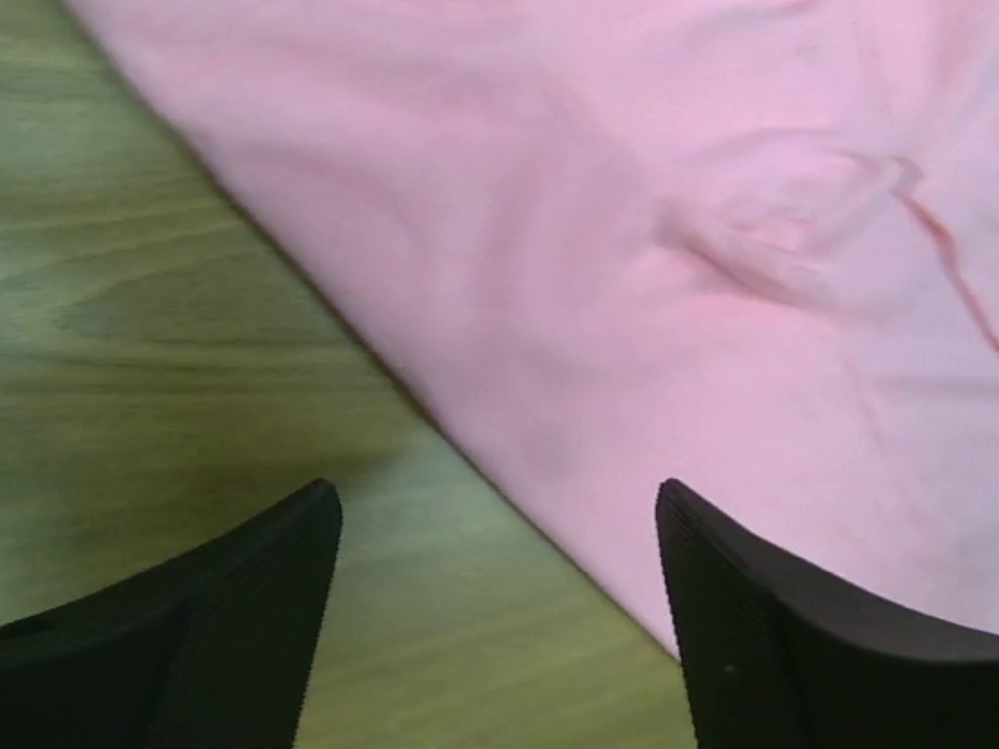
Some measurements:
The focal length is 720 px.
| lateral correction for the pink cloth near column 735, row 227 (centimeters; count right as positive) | 6.8 |
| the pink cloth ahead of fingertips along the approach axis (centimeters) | 9.0 |
